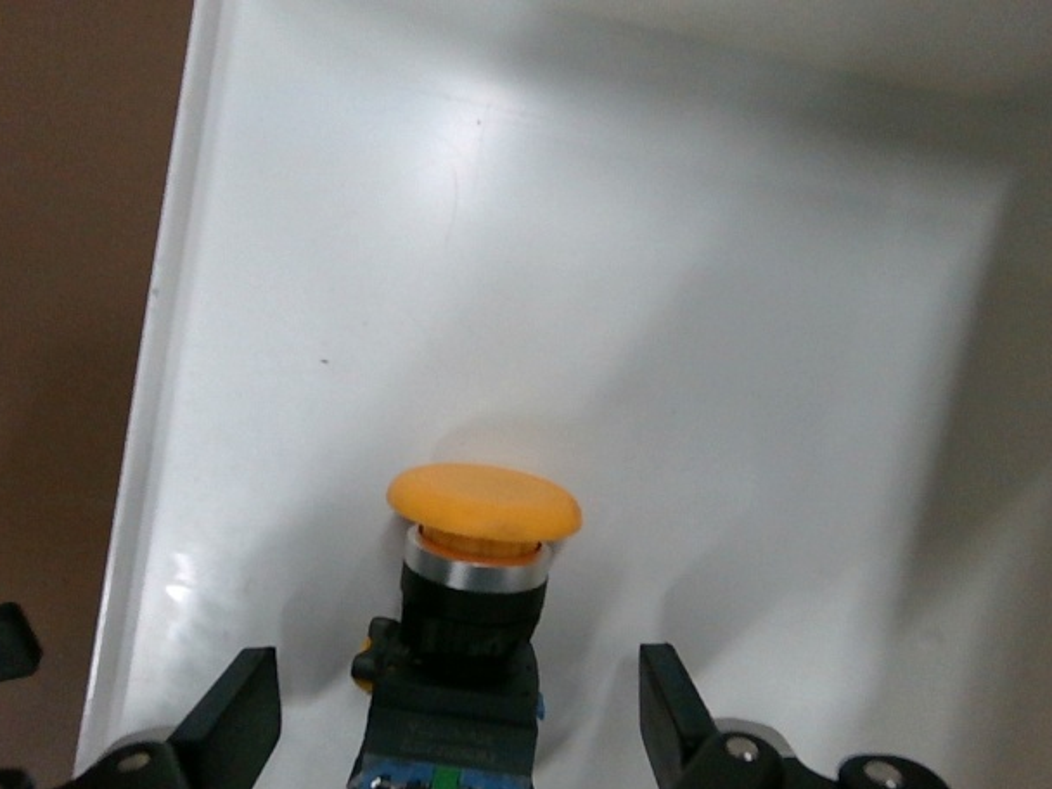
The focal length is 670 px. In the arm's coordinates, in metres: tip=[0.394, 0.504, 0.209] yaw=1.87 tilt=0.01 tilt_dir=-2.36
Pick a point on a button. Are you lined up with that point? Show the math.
Button: pixel (473, 597)
Going straight down, the gripper lands at: (458, 661)
Error right in the picture: about 0.004 m
Error up in the picture: about 0.019 m
Picture right, in the arm's axes = (cos(yaw), sin(yaw)) = (cos(1.87), sin(1.87)) = (-0.295, 0.956)
Picture up, in the arm's axes = (-sin(yaw), cos(yaw)) = (-0.956, -0.295)
Move = error right * picture right + error up * picture up = 0.004 * (-0.295, 0.956) + 0.019 * (-0.956, -0.295) = (-0.019, -0.002) m
Target = tip + move = (0.394, 0.504) + (-0.019, -0.002) = (0.375, 0.502) m
Length of the move = sqrt((-0.019)^2 + (-0.002)^2) = 0.019 m
Lined up (within 0.02 m)? 0.019 < 0.02, so yes
